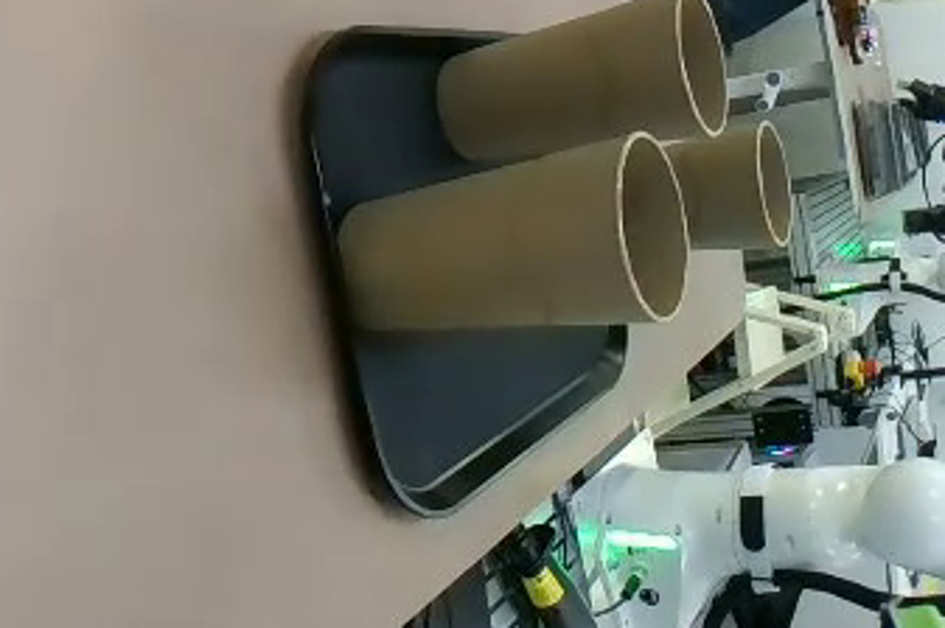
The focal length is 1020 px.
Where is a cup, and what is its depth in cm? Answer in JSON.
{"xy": [565, 239], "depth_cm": 41.6}
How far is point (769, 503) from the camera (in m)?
0.98
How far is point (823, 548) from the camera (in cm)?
94.6
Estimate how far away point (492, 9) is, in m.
0.67
